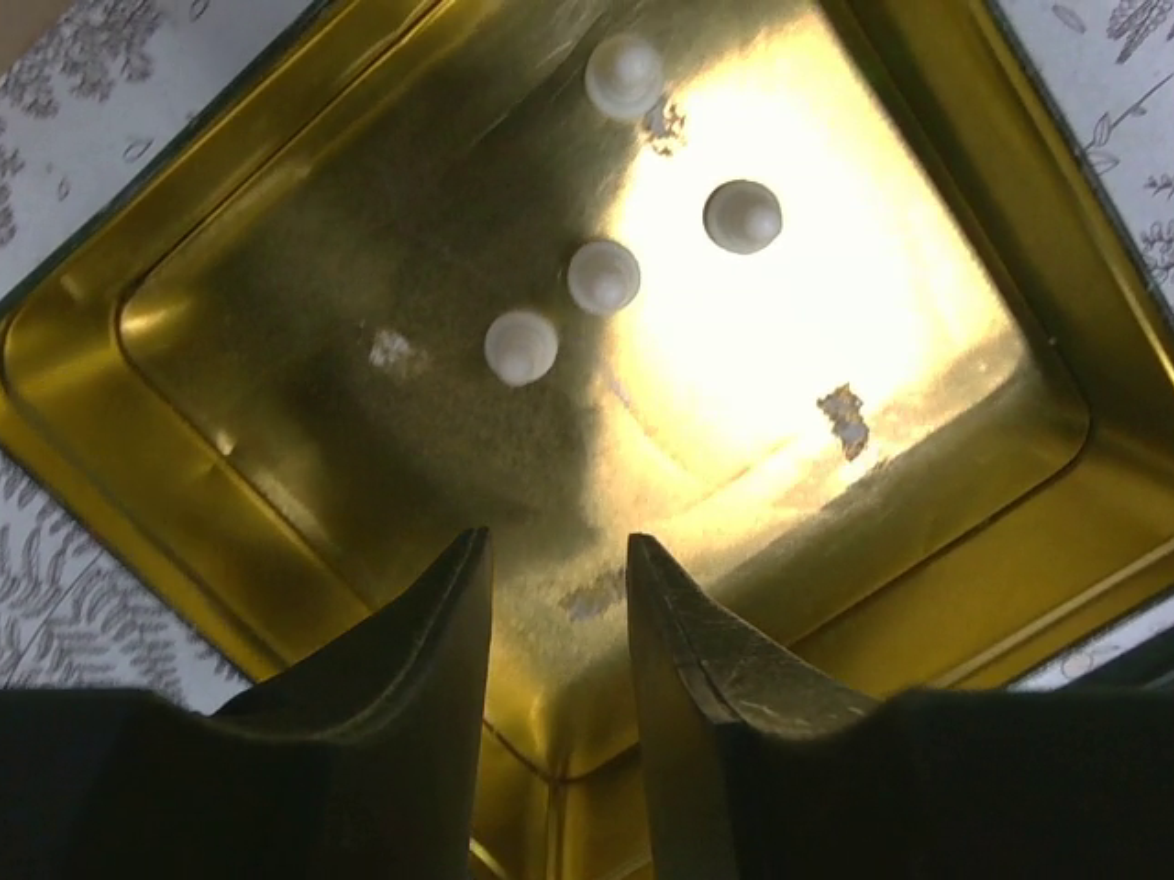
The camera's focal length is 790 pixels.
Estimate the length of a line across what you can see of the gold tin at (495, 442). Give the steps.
True span ~ 17.1 cm
Edges: (188, 616), (1055, 126)
Apparent span = sqrt((1055 - 188)**2 + (616 - 126)**2) = 996 px
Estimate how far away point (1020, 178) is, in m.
0.143
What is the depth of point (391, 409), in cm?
18.5
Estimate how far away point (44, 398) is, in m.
0.147
